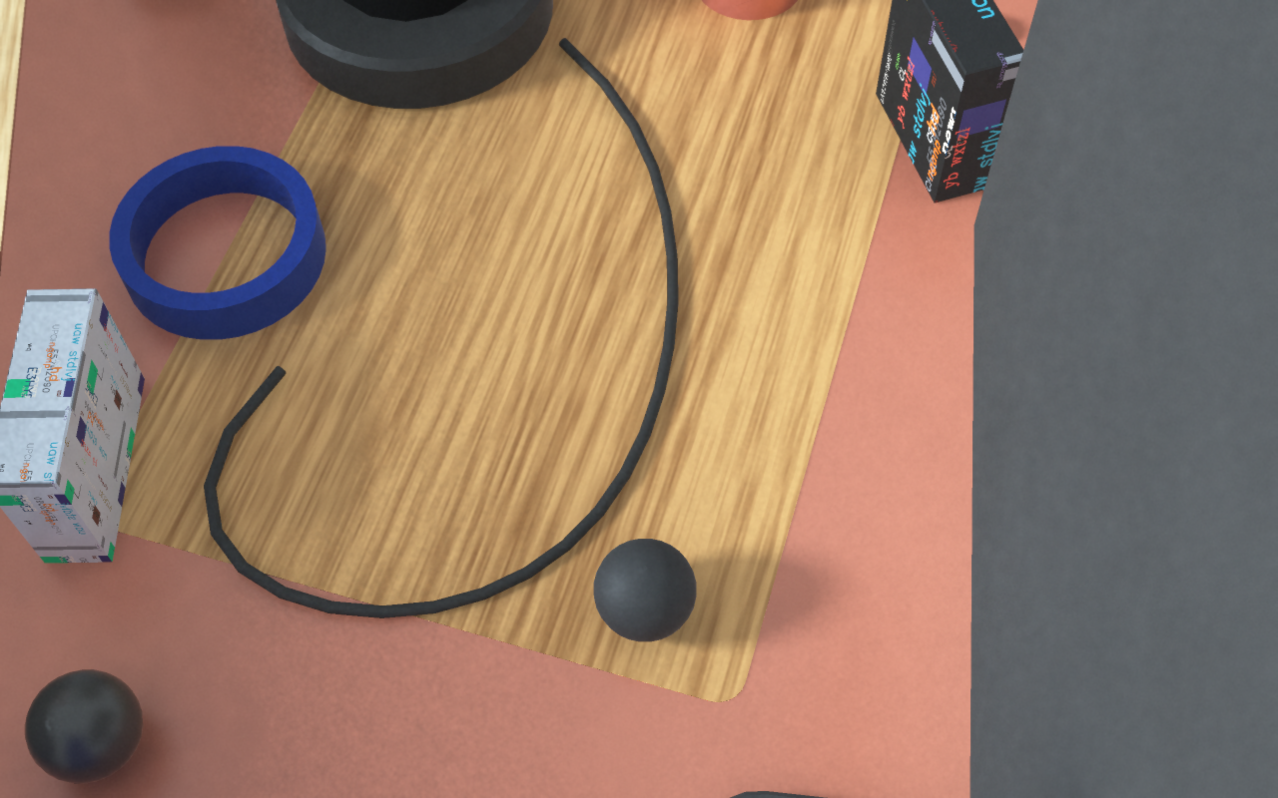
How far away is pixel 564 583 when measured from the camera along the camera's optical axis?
649 mm

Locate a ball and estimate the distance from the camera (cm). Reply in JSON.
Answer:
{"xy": [84, 726], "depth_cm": 57.7}

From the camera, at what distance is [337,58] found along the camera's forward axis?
75.9cm

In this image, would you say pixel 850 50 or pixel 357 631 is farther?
pixel 850 50

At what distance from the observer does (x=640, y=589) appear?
1.980 ft

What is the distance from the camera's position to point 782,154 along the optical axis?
766mm

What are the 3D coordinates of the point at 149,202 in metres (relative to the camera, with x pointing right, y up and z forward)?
(-0.230, 0.092, 0.730)

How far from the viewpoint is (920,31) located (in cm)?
70.7

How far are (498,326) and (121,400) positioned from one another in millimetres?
168

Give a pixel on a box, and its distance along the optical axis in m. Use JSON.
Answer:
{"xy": [949, 88], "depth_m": 0.693}

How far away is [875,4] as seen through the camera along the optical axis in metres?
0.817

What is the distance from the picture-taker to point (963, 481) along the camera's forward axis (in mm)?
671

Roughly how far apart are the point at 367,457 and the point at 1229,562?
48.7 centimetres

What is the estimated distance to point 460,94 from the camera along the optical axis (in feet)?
2.548

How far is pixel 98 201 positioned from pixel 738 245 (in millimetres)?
311

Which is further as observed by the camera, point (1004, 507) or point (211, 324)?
point (211, 324)

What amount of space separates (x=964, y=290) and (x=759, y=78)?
160 mm

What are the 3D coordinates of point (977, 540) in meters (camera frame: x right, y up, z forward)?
(0.107, -0.045, 0.493)

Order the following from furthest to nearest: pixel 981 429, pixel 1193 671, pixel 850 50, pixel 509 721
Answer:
pixel 850 50, pixel 509 721, pixel 981 429, pixel 1193 671
